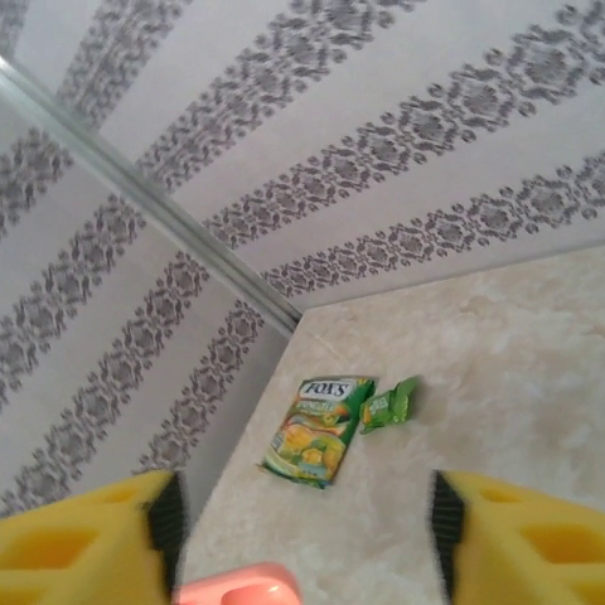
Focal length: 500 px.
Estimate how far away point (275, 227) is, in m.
0.74
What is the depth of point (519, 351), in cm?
50.1
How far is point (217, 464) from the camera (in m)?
0.81
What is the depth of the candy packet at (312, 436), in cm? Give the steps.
True size ≈ 14.7 cm
Edges: (292, 480), (340, 376)
Size in pixels = √((340 - 292)² + (480 - 376)²) = 115 px
Distance = focal length × true size / size in pixels = 500 × 14.7 / 115 = 63.9 cm
